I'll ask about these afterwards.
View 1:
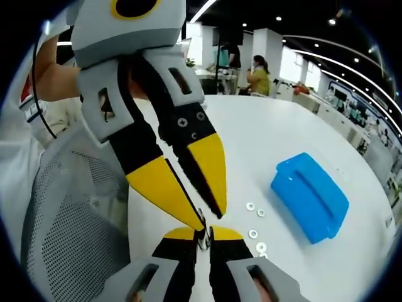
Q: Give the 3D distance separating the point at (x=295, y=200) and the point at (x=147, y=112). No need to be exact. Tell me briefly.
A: About 58 centimetres.
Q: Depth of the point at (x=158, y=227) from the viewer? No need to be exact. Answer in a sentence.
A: I'd estimate 17 centimetres.
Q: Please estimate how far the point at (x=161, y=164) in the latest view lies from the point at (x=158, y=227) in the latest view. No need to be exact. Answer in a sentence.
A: My estimate is 15 centimetres.
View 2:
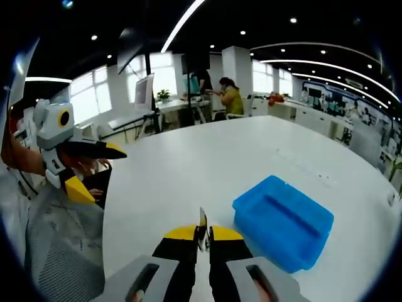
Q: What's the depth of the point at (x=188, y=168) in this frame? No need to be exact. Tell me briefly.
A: Close to 39 centimetres.
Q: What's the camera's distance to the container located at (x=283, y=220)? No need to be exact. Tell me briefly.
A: About 20 centimetres.
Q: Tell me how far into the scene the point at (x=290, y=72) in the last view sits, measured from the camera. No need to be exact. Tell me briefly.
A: Roughly 448 centimetres.
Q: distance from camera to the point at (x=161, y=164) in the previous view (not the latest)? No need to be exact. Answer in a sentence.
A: It's roughly 7 centimetres from the lens.
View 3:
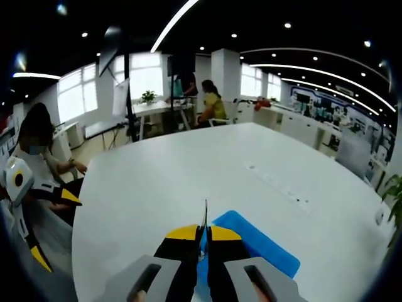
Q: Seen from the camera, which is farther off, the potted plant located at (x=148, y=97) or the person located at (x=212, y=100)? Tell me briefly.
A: Farther: the potted plant
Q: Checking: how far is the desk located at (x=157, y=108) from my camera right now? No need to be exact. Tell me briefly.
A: Roughly 184 centimetres.
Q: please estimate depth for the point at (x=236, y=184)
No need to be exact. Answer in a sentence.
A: That's 37 centimetres.
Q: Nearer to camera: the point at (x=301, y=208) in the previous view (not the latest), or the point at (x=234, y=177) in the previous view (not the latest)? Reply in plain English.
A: The point at (x=301, y=208) in the previous view (not the latest), I think.
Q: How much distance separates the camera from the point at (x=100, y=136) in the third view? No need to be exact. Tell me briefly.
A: Looks like 317 centimetres.
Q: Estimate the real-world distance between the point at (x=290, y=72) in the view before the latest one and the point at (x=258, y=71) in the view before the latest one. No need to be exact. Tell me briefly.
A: Around 230 centimetres, point to point.
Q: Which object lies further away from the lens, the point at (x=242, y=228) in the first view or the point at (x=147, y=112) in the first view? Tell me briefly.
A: The point at (x=147, y=112) in the first view.
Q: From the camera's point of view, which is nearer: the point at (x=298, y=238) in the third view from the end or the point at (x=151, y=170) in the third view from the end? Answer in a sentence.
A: The nearer one is the point at (x=151, y=170) in the third view from the end.
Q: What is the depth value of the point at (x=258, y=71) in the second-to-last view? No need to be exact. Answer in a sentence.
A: I'd estimate 420 centimetres.
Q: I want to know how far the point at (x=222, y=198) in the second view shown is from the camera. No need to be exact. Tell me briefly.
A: 28 centimetres, roughly.
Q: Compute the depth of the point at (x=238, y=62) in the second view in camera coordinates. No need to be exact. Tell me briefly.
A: Close to 293 centimetres.
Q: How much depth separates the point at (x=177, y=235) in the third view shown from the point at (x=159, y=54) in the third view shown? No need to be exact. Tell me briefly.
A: by 300 centimetres
